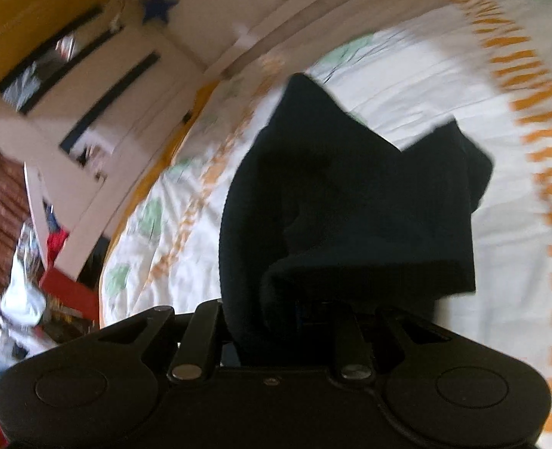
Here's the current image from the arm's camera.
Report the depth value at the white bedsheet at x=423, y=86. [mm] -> Depth: 409 mm.
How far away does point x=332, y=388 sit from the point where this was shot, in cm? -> Close to 5 cm.
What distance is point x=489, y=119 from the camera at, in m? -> The depth is 0.27 m.
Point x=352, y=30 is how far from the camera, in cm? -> Maybe 76 cm.
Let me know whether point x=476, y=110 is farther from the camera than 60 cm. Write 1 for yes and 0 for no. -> 0
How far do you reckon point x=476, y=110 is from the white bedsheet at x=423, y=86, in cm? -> Around 14 cm.
